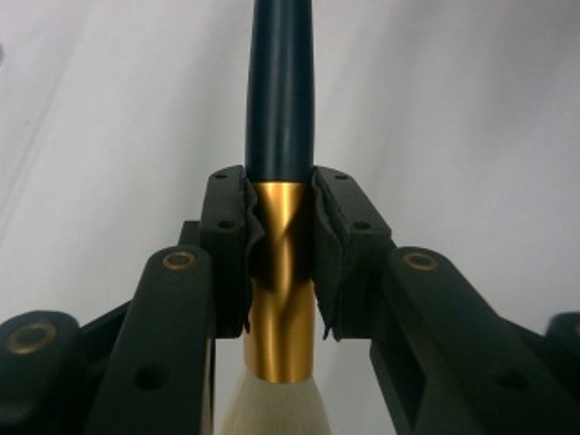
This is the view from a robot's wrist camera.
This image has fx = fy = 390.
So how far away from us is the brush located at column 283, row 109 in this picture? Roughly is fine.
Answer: around 10 centimetres
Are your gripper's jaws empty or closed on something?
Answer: Closed on something
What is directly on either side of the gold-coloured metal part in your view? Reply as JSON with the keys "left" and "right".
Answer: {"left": "black gripper jaw", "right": "black gripper jaw"}
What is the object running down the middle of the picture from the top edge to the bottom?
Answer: It is a brush with a dark handle, a gold metal band and pale bristles.
